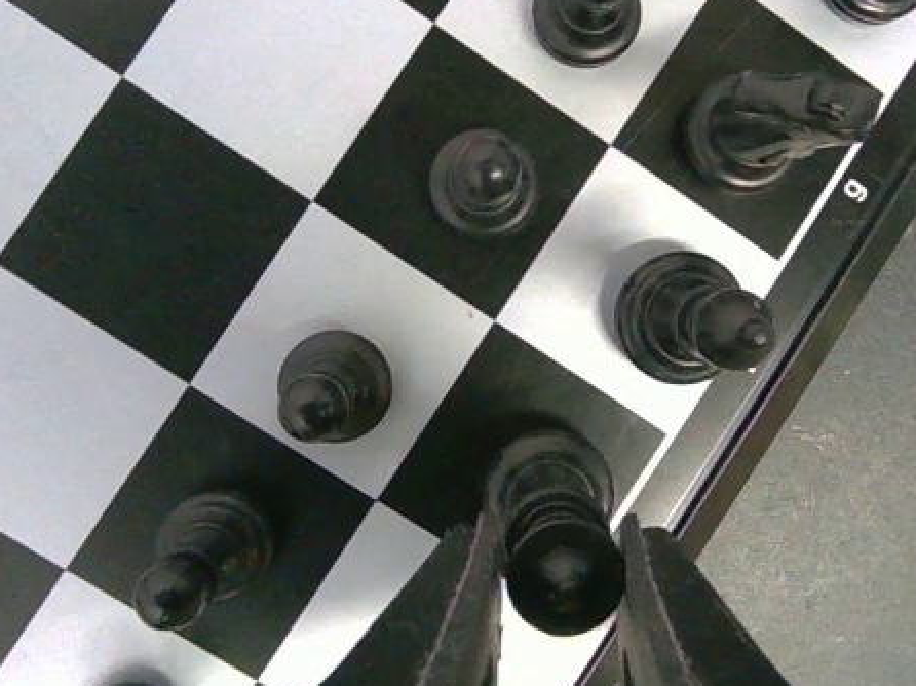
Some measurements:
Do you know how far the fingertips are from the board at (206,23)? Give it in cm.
8.9 centimetres
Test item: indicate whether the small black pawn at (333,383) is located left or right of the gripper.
Left
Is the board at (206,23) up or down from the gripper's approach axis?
Up
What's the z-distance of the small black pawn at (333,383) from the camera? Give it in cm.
9.6 centimetres
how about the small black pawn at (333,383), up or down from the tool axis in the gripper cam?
Up
